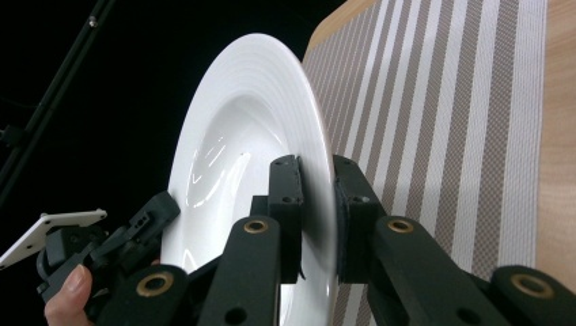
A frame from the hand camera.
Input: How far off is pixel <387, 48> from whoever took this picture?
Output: ~11.2 in
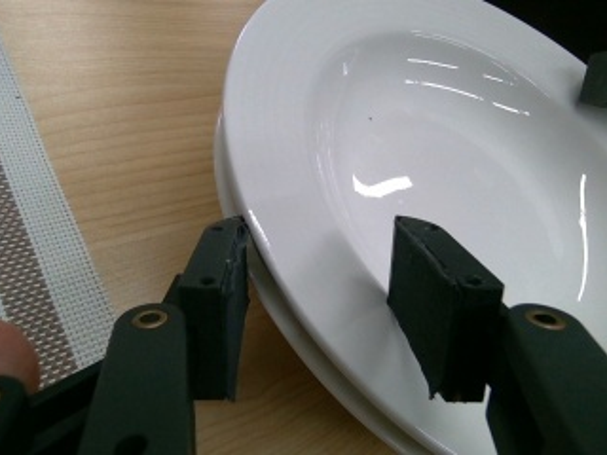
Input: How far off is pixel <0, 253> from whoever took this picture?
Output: ~4.5 in
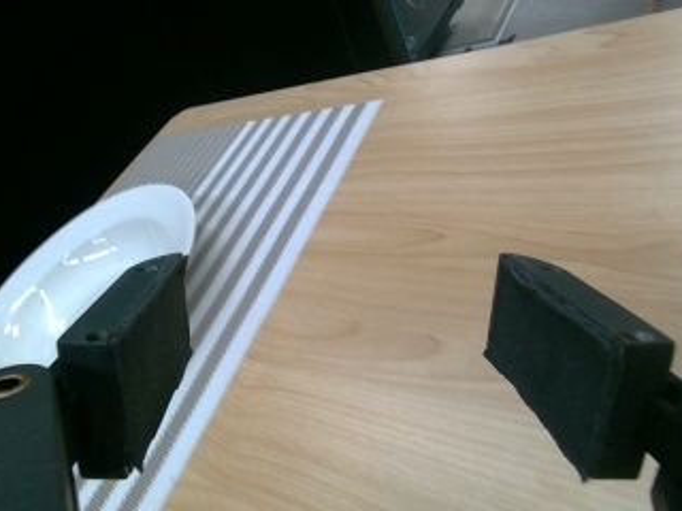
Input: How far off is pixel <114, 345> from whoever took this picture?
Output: ~2.5 in
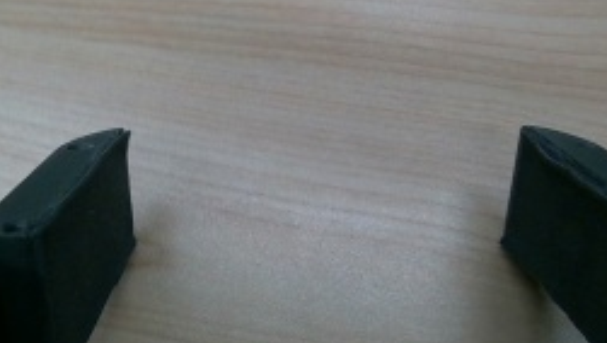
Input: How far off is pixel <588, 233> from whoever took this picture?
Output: ~3.1 in
